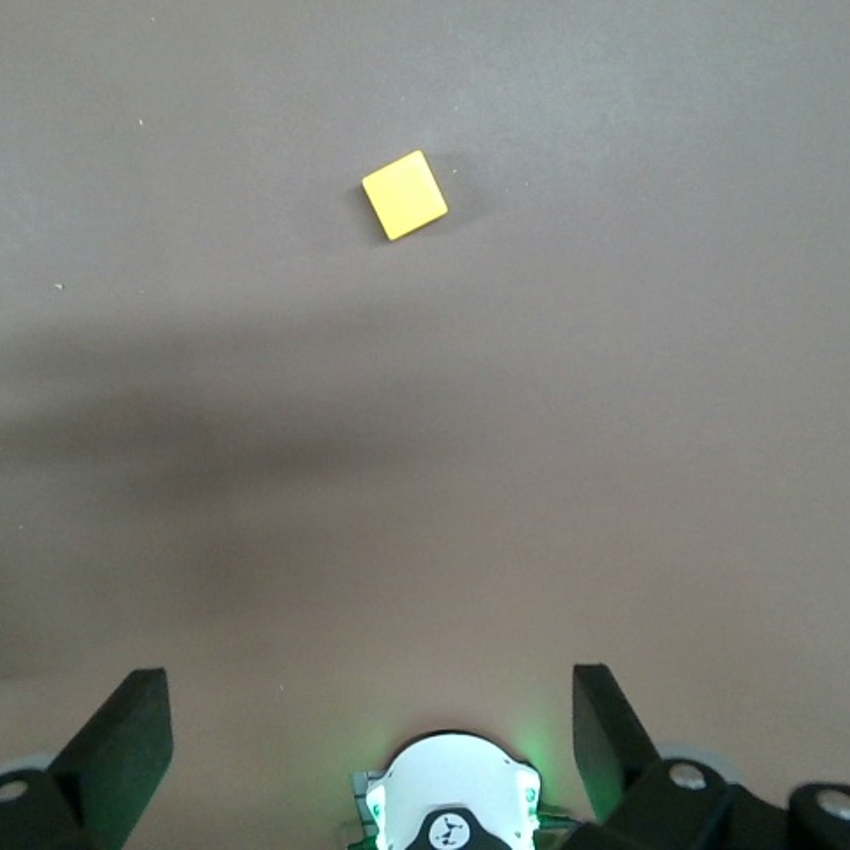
forward distance from the gripper tips along the gripper's pointing direction to the small bright yellow cube located at x=406, y=199: 379 millimeters
the small bright yellow cube located at x=406, y=199 horizontal offset from tool tip: Right: 6 millimeters
wrist frame vert delta from the tool axis to the small bright yellow cube located at x=406, y=199: Up: 190 millimeters
